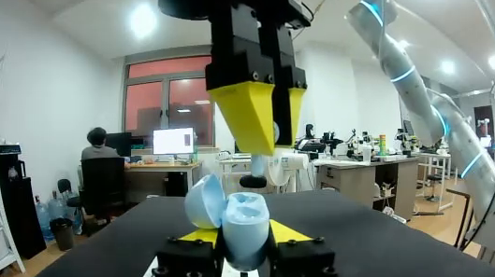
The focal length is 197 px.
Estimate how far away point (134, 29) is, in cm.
197.5
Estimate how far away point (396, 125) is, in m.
2.67
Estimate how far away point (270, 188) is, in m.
2.02
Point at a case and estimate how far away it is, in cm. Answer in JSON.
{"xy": [241, 226], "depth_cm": 9.3}
